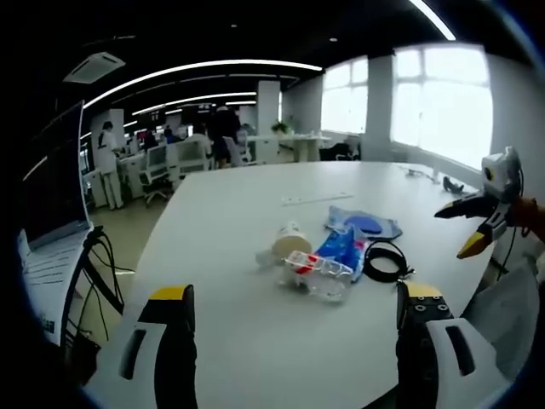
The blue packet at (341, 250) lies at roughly 0.36 m from the camera.
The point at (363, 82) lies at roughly 2.70 m from the camera.
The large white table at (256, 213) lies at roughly 0.55 m from the camera.
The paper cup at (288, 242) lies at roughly 0.34 m from the camera.
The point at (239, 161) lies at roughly 2.08 m from the camera.
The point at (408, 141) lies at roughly 2.21 m from the camera.
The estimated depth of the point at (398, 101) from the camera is 2.15 m.
